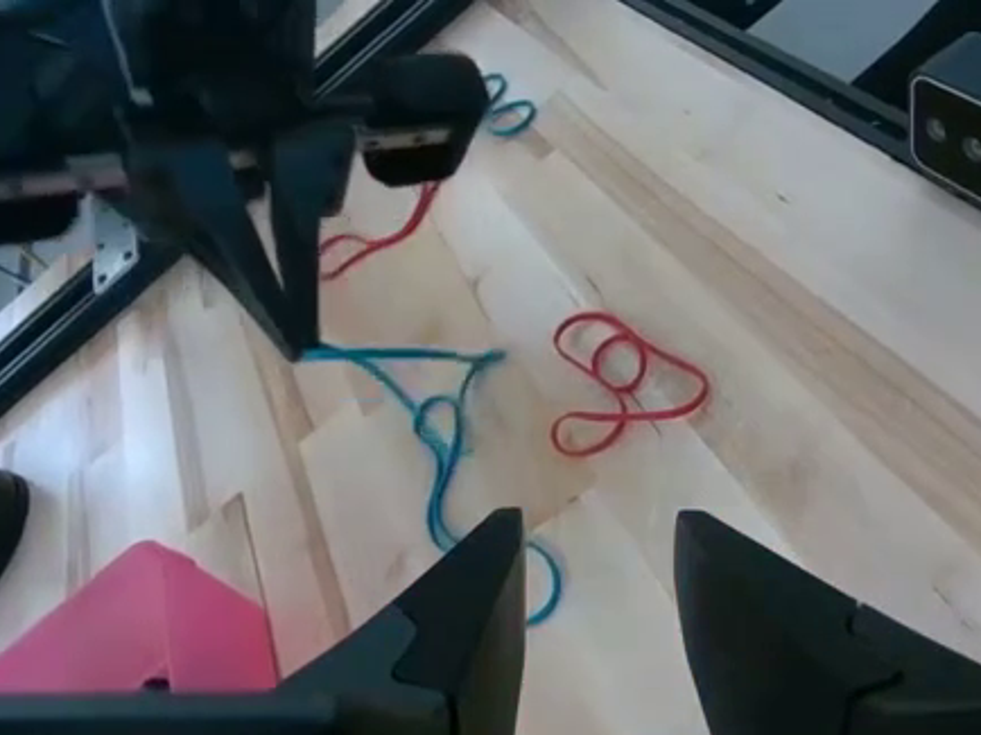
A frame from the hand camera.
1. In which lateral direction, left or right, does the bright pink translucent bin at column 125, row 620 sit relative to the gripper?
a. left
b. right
a
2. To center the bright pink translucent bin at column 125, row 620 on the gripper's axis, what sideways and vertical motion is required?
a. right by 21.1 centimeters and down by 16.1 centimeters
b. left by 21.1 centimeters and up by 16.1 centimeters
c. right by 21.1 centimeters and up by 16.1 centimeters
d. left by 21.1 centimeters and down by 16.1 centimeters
d
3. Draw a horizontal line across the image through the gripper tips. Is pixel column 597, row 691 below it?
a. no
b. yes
b
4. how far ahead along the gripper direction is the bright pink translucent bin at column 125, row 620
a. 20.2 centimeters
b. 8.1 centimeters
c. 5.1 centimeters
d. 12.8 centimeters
a
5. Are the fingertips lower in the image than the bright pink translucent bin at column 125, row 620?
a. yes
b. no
b
